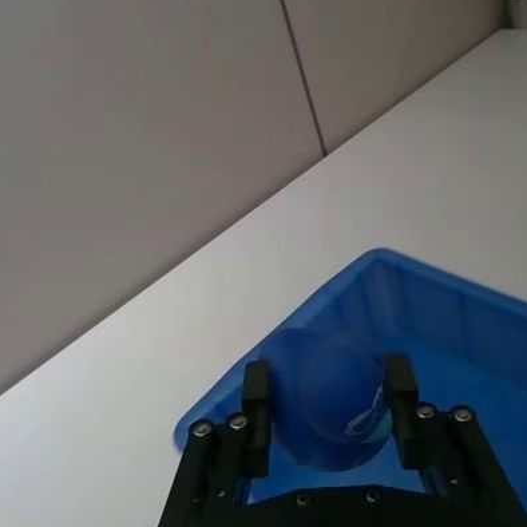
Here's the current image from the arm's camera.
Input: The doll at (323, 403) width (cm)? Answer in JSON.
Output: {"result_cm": 3}
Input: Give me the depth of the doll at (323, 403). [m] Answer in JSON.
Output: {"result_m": 0.15}
